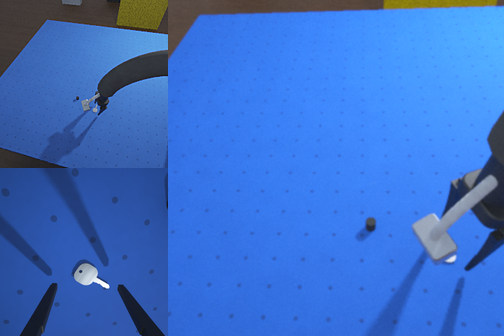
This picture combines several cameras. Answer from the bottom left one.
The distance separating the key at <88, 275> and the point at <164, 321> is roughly 0.16 m.
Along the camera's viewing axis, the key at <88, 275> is 0.12 m out.
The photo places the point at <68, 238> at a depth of 0.10 m.
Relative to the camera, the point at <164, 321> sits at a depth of 0.16 m.
